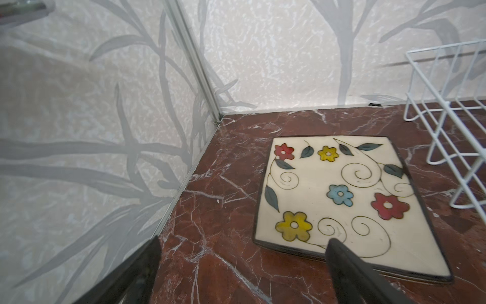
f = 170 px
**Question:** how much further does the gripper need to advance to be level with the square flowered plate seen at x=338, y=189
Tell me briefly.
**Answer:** Approximately 152 mm.

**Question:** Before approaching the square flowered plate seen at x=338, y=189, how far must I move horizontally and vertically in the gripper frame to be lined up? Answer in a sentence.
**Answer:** You'd move 154 mm right and 83 mm down.

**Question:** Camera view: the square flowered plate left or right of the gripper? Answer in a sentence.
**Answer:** Pretty sure it's right.

